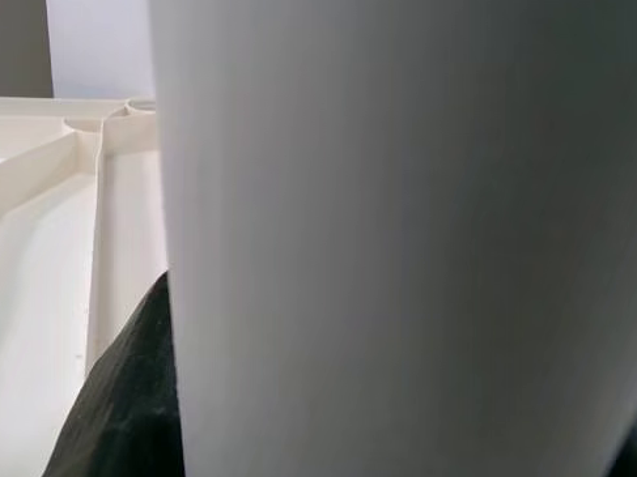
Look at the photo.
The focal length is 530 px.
Operator: Of the surface at column 221, row 366 and the surface at column 84, row 188, which has the smaller depth?
Robot: That's the surface at column 221, row 366.
Operator: Tell me: the leg at column 412, row 209 or the surface at column 109, row 110, which is nearer the camera?
Robot: The leg at column 412, row 209 is in front.
Operator: Which of the surface at column 335, row 380 or the surface at column 67, row 264 is the shorter distance from the camera?
Robot: Should be the surface at column 335, row 380.
Operator: how far is the surface at column 335, row 380 from the surface at column 143, row 346 in real life
Robot: I'd say 2.8 centimeters.
Operator: The surface at column 567, row 439 is how far from the camera?
Robot: Estimated at 6.4 centimeters.
Operator: At what distance from the camera does the surface at column 143, row 346 appear?
Robot: Depth: 6.9 centimeters.
